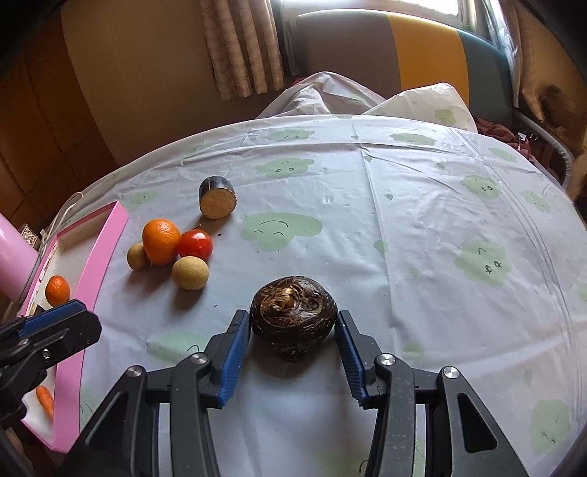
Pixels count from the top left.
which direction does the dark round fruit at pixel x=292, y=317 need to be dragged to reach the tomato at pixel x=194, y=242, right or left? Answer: left
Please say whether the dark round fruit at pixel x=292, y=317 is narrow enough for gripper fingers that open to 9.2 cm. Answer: yes
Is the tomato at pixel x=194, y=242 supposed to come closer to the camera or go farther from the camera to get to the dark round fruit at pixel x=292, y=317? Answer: closer
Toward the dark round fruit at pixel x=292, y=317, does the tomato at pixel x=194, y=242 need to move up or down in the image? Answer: down
